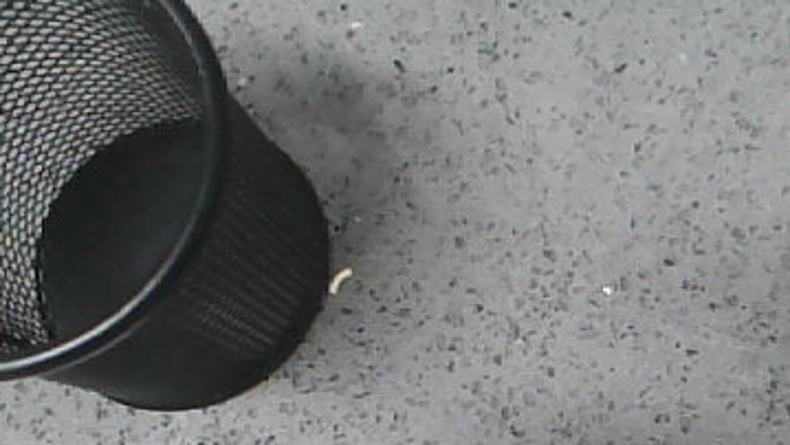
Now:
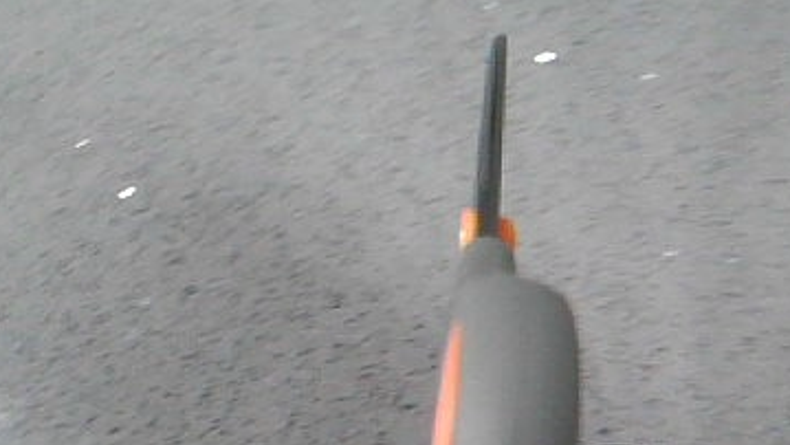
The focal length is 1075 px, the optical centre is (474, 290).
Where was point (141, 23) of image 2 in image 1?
out of view
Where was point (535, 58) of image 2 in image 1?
out of view
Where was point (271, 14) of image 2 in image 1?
out of view
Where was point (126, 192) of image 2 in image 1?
out of view
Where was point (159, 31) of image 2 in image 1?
out of view
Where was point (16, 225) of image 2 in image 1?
out of view
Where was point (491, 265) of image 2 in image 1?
out of view
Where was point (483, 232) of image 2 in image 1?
out of view
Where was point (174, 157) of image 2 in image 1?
out of view
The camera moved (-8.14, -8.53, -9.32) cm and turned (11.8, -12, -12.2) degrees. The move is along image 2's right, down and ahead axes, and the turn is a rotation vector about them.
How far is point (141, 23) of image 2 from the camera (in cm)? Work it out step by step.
Same point in image 1: out of view, so can't triangulate
Estimated depth ≈ 59.9 cm
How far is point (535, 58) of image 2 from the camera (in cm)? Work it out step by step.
Same point in image 1: out of view, so can't triangulate
Estimated depth ≈ 52.7 cm
